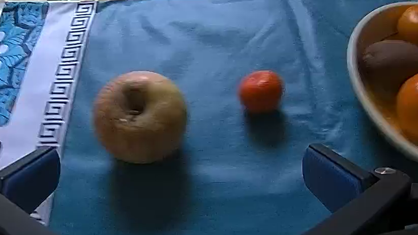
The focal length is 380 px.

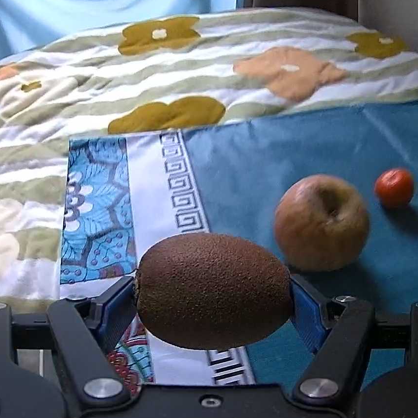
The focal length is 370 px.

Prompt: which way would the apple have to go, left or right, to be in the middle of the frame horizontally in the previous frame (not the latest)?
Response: right

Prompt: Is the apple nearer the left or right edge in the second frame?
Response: right

